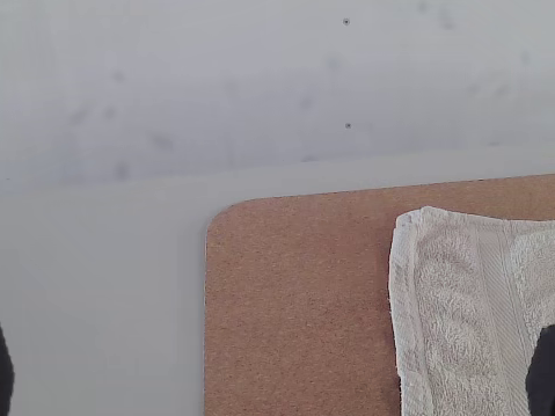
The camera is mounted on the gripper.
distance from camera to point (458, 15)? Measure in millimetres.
roughly 727 millimetres
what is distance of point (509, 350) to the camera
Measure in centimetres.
roughly 36.6 centimetres
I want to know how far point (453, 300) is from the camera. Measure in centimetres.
roughly 40.2 centimetres
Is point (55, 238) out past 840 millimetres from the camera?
no
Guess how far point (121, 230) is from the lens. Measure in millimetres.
roughly 482 millimetres
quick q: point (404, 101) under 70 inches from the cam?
yes
